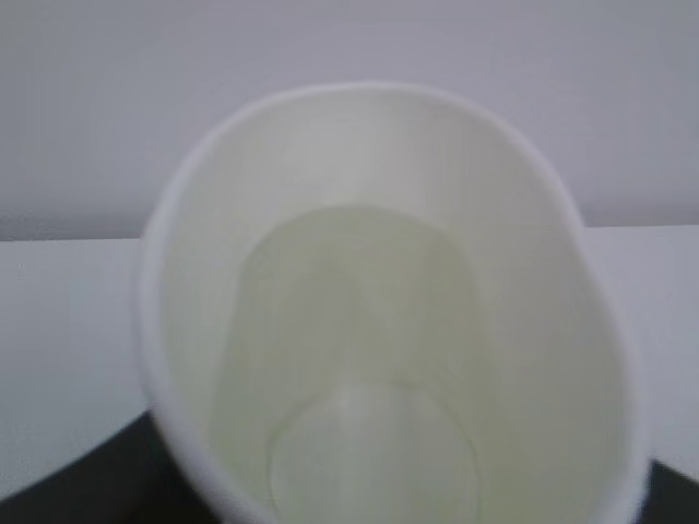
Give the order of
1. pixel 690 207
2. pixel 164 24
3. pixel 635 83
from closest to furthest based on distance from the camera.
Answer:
pixel 164 24, pixel 635 83, pixel 690 207

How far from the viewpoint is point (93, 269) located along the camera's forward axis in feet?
0.812

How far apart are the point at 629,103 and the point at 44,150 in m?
0.285

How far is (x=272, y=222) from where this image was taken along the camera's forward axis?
0.128m

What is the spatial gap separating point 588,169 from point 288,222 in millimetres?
223

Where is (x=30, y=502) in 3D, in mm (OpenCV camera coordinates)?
(-38, 31, 65)

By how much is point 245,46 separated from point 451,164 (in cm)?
14.6

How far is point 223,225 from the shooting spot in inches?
4.50

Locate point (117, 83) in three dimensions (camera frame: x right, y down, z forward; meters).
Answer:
(-0.101, -0.070, 0.237)

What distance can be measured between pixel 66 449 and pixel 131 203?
13.9cm

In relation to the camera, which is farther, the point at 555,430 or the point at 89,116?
the point at 89,116

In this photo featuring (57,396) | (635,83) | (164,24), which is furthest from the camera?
(635,83)

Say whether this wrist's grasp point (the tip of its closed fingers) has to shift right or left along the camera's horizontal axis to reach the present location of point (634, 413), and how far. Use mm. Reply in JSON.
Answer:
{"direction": "right", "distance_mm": 97}

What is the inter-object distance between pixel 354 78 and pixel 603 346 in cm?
15.6

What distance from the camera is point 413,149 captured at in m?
0.121

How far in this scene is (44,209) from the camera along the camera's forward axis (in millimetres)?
276

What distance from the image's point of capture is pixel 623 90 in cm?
26.5

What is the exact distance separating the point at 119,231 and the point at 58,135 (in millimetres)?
60

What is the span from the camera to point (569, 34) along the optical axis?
0.243 meters

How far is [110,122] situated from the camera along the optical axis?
0.816 ft

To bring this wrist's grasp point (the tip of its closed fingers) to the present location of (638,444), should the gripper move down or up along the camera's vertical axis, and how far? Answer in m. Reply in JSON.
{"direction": "down", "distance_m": 0.030}

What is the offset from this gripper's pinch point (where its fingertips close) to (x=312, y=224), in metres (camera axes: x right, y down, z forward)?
(-0.012, -0.040, 0.015)

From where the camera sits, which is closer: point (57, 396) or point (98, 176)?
point (57, 396)

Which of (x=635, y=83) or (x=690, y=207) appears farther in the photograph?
(x=690, y=207)

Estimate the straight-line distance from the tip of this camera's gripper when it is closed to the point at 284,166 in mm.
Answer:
56

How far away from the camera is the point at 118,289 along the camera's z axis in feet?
0.777

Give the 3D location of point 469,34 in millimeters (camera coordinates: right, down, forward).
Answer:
(53, -92, 238)
